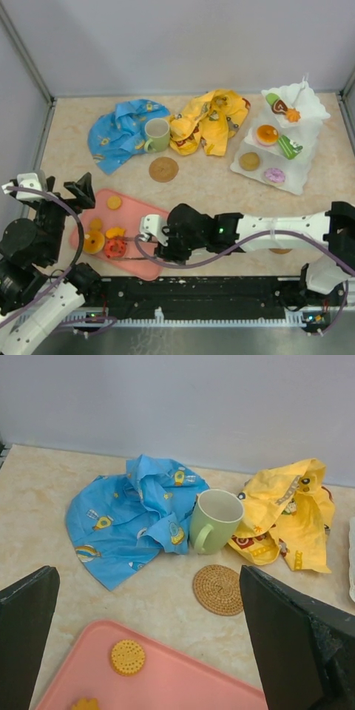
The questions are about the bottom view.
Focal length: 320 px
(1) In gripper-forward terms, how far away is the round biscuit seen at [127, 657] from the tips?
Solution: ~7.0 centimeters.
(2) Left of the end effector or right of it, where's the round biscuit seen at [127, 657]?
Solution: Left.
